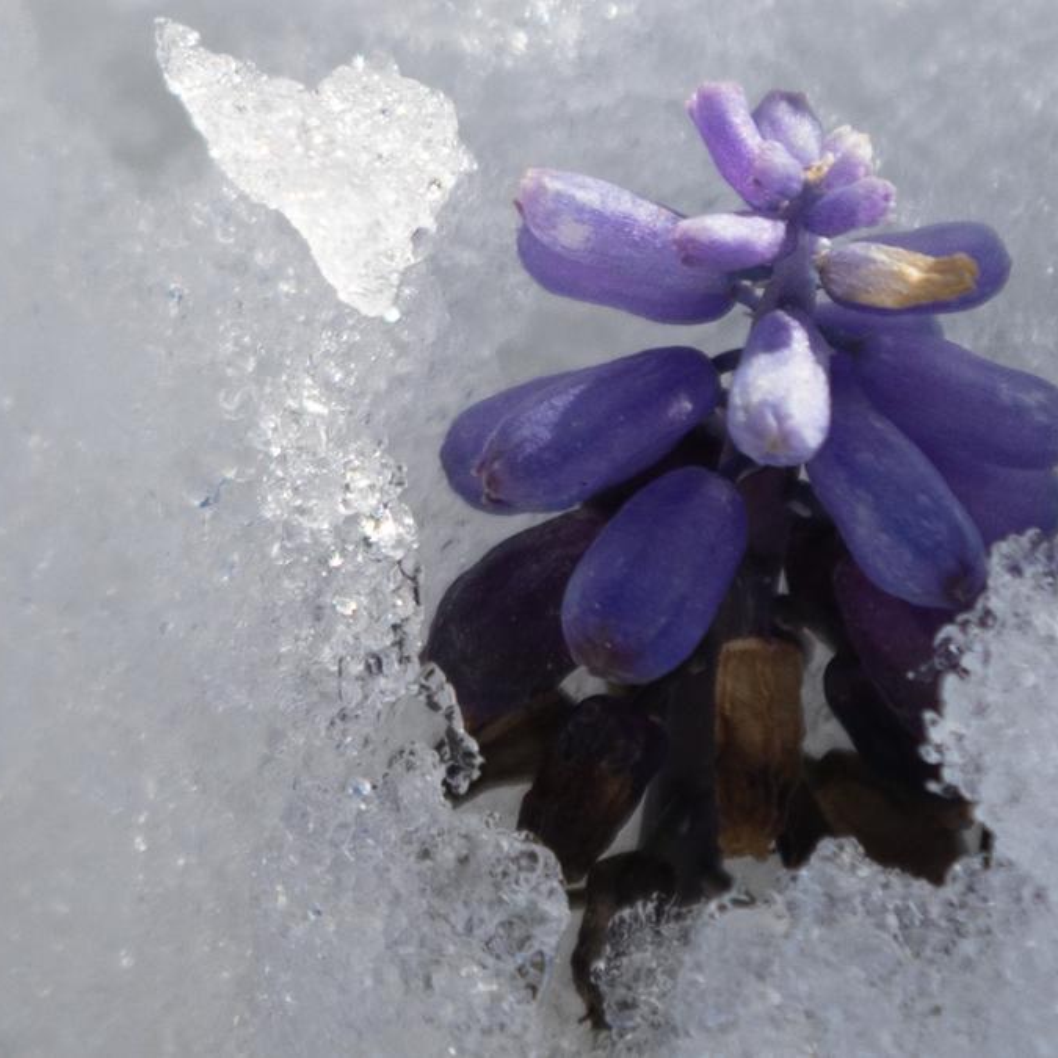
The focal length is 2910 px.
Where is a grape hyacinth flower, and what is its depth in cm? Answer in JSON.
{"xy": [743, 497], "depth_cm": 7.1}
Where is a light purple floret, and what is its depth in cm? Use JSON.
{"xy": [894, 505], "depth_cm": 6.8}
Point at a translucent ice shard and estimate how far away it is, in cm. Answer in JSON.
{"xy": [328, 155], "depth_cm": 8.0}
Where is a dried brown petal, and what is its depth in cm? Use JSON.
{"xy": [756, 740], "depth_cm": 7.0}
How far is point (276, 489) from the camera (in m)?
0.076
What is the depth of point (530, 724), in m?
0.074
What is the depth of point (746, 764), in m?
0.071
